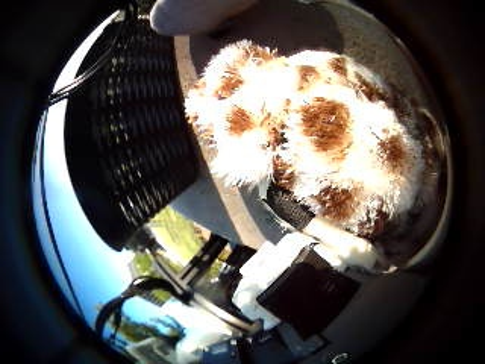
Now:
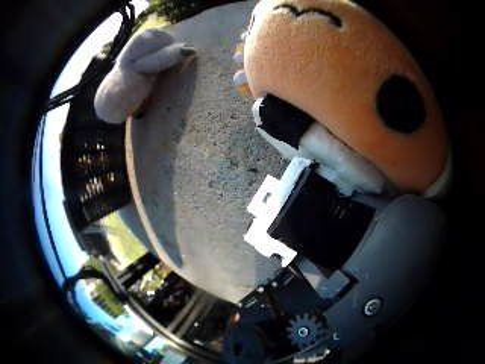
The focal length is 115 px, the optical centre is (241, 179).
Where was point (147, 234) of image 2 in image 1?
[231, 217]
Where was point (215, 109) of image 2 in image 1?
moved
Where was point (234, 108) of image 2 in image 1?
moved
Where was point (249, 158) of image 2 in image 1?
moved
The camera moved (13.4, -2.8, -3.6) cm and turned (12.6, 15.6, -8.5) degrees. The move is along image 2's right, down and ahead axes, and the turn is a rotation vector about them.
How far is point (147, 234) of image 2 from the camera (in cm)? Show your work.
Match in image 1: (231, 217)
Lens distortion: too large to triangulate
Estimated depth ~ 19.6 cm
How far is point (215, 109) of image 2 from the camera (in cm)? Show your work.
Match in image 1: it moved, so can't triangulate
Estimated depth ~ 8.8 cm
